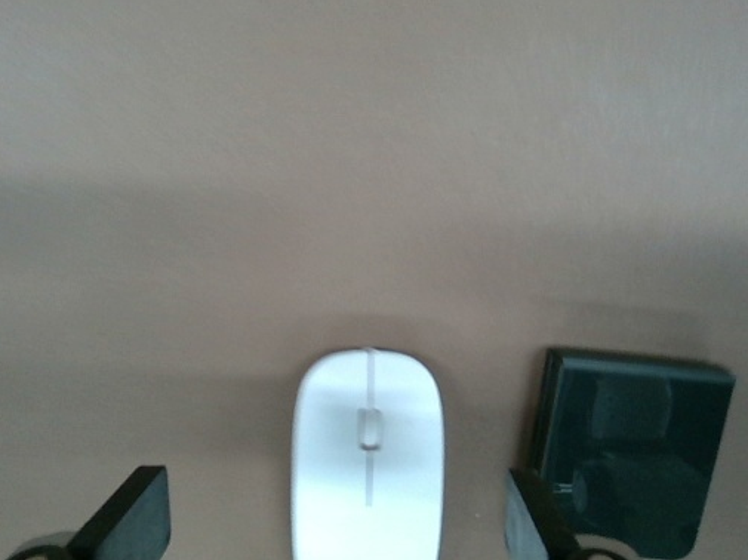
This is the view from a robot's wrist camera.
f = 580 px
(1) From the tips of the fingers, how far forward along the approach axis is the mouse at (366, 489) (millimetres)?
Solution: Around 44 millimetres to go.
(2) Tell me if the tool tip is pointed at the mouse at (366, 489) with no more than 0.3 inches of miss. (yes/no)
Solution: no
